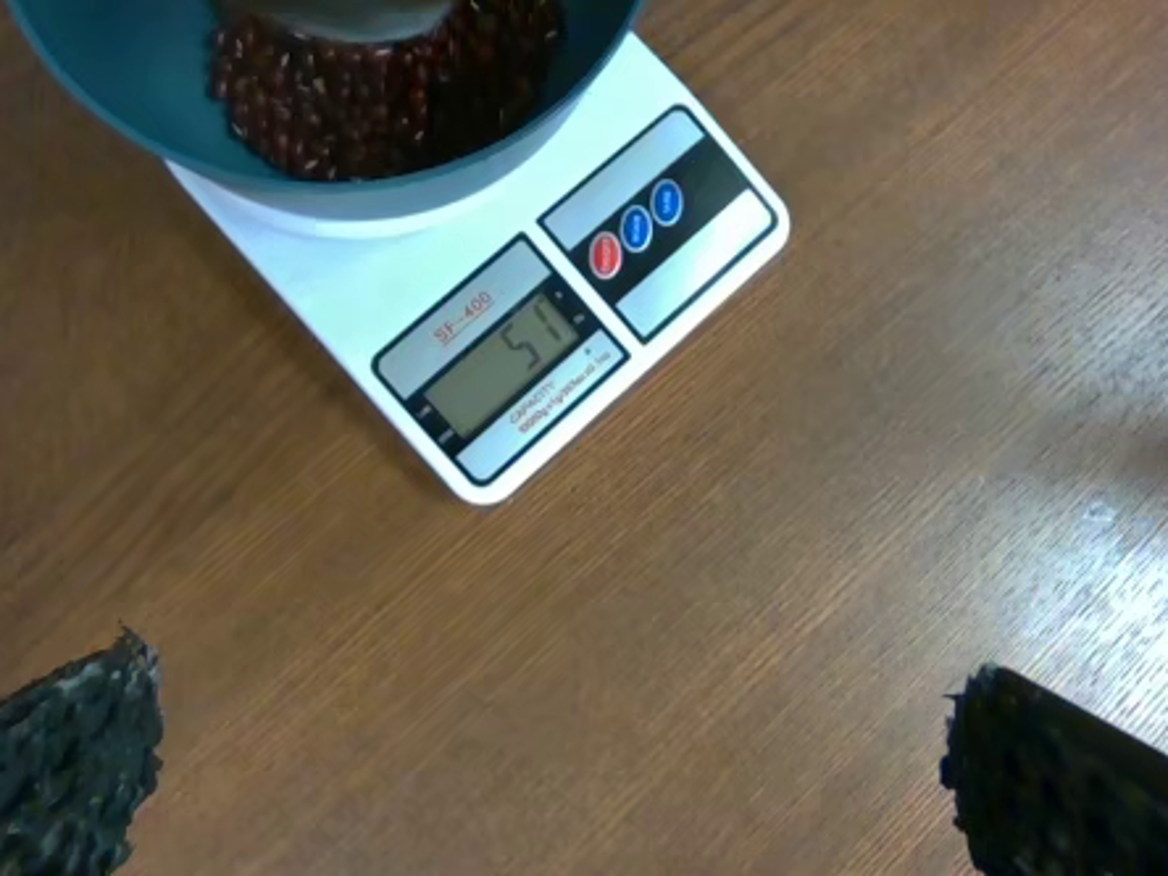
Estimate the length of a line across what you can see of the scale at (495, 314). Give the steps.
True size ≈ 15.1 cm
Edges: (325, 344), (653, 55)
Apparent size = √((653 − 325)² + (344 − 55)²) = 437 px
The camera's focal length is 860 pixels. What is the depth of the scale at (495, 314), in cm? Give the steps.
Depth = focal length × true size / apparent size = 860 × 15.1 / 437 = 29.7 cm
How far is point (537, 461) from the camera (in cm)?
28.5
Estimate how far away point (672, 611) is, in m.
0.30
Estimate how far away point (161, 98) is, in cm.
25.4
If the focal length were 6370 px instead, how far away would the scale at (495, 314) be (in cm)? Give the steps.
Depth = focal length × true size / apparent size = 6370 × 15.1 / 437 = 220.1 cm
